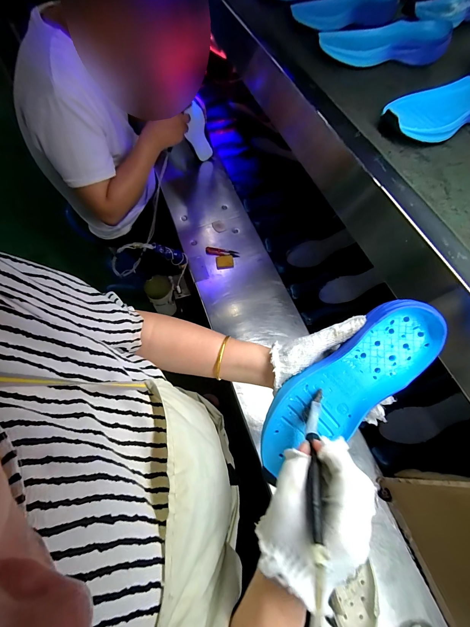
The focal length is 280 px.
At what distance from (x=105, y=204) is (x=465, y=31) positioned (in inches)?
39.16

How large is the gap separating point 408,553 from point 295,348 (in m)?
0.540

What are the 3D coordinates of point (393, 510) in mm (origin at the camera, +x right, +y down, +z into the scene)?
(320, 397, 564)

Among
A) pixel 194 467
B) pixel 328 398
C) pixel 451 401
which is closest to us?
pixel 194 467

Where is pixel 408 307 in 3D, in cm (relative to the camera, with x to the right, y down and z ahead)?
(18.9, -0.7, 30.4)

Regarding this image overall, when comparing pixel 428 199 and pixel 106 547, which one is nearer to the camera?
pixel 106 547

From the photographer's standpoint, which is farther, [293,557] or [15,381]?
[293,557]

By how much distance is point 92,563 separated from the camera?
15.6cm

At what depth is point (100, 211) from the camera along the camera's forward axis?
2.561 ft

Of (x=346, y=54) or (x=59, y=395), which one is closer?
(x=59, y=395)

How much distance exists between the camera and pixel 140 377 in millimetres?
268

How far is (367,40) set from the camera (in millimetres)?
537

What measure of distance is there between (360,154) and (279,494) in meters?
0.448

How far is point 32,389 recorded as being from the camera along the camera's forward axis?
7.44 inches

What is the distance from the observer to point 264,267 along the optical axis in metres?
0.845

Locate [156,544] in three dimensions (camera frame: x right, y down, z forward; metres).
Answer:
(-0.055, 0.161, 0.195)

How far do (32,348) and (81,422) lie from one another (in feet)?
0.209

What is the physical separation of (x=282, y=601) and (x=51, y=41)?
999mm

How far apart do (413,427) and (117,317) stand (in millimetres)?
710

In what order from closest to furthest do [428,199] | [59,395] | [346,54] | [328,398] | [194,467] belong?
[59,395] < [194,467] < [328,398] < [428,199] < [346,54]

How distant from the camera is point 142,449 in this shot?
23.7 cm

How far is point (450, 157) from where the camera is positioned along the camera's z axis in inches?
16.71

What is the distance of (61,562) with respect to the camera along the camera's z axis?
14.9 cm
